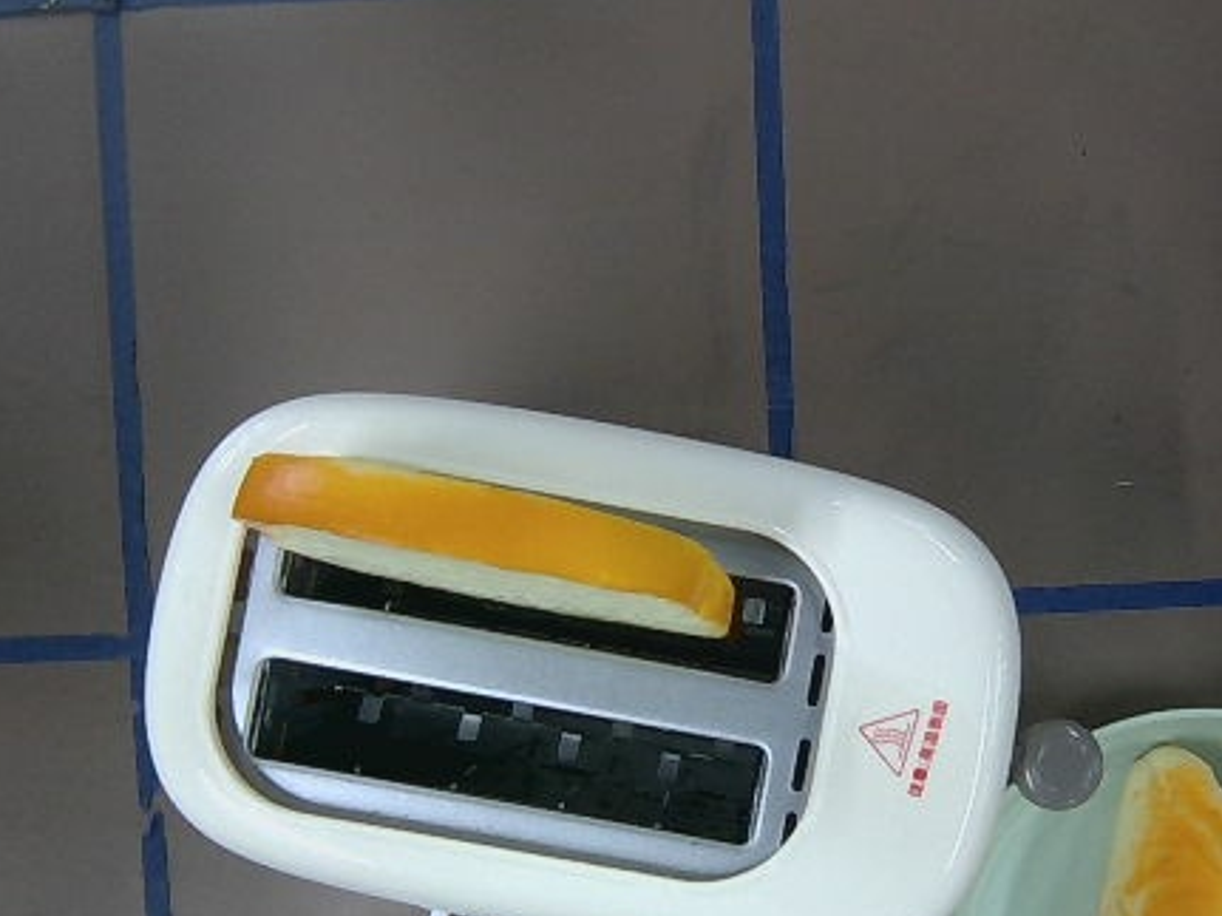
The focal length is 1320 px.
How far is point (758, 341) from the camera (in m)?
0.491
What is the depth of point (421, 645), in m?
0.338
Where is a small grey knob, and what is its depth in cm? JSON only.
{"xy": [1056, 761], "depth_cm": 35.1}
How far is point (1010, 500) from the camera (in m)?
0.493
